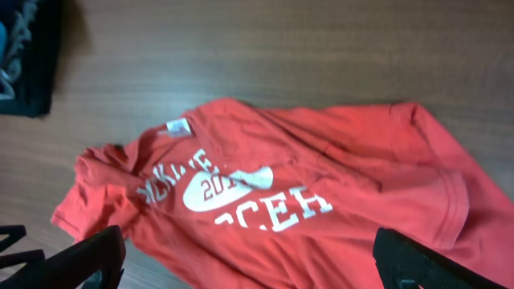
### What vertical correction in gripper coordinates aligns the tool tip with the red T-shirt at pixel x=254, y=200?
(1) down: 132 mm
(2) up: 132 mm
1

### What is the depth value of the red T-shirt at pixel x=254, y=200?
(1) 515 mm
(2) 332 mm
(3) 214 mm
2

